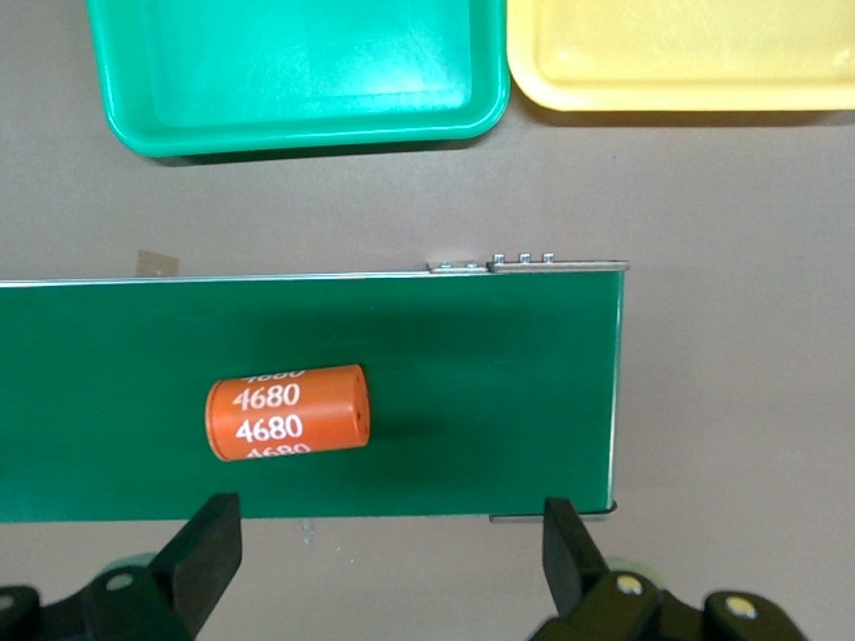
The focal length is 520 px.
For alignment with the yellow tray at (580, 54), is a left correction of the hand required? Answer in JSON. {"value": false}
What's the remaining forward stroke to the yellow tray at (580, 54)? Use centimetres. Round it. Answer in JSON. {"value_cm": 19}
